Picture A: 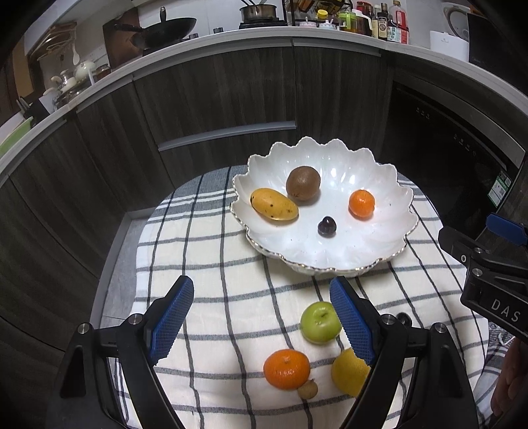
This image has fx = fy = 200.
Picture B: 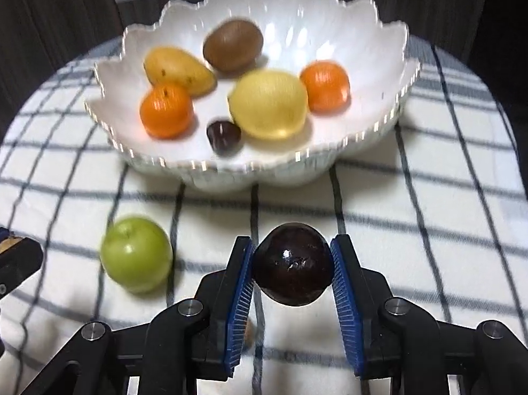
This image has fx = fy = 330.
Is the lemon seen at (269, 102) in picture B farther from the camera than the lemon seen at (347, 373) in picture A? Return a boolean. true
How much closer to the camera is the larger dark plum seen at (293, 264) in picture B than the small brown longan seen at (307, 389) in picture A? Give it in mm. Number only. 51
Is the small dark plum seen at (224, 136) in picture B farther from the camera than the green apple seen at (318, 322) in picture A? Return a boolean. true
